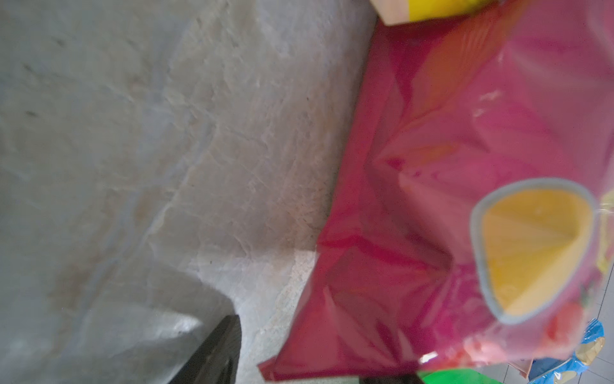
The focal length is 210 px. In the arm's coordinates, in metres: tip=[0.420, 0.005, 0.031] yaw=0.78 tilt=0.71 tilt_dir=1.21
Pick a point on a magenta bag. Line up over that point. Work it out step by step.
Magenta bag: at (463, 192)
Going straight down, the gripper lands at: (278, 302)
Error right in the image ≈ 0.027 m
Error up in the image ≈ 0.058 m
Image right, in the arm's axes = (cos(yaw), sin(yaw)) = (cos(0.78), sin(0.78)) = (0.711, 0.703)
Image up, in the arm's axes = (-sin(yaw), cos(yaw)) = (-0.703, 0.711)
Move = error right × image right + error up × image up = 0.027 × (0.711, 0.703) + 0.058 × (-0.703, 0.711) = (-0.022, 0.060) m
New position = tip + move = (0.420, 0.005) + (-0.022, 0.060) = (0.398, 0.065) m
Distance to move = √((-0.022)² + 0.060²) = 0.064 m
Already lined up (within 0.02 m)? 0.064 ≥ 0.02, so no
